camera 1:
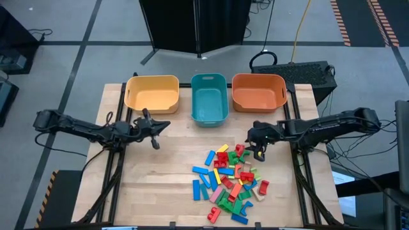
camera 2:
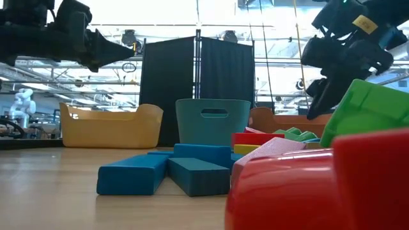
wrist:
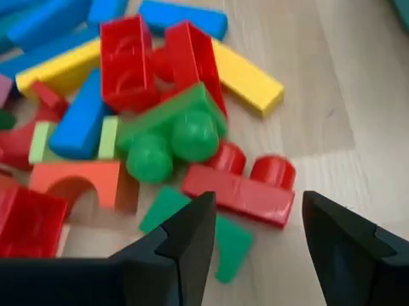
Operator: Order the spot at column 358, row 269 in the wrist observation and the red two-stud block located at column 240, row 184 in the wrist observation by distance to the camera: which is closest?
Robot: The spot at column 358, row 269 in the wrist observation
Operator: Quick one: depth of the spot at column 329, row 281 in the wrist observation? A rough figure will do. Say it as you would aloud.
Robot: Seventy-nine millimetres
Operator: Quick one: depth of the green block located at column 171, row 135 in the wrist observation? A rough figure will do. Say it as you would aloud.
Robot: One hundred sixty-nine millimetres
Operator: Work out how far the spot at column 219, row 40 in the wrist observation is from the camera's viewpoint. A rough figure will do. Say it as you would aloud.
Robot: Two hundred seventeen millimetres
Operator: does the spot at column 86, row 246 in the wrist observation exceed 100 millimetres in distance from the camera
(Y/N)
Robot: Y
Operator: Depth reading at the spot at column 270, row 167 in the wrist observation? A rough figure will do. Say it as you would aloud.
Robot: One hundred fifty-nine millimetres
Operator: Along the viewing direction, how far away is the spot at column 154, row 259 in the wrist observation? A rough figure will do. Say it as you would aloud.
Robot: Fifty-eight millimetres
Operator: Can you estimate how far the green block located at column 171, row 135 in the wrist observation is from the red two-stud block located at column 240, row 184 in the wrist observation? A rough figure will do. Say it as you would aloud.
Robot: Fifty-one millimetres
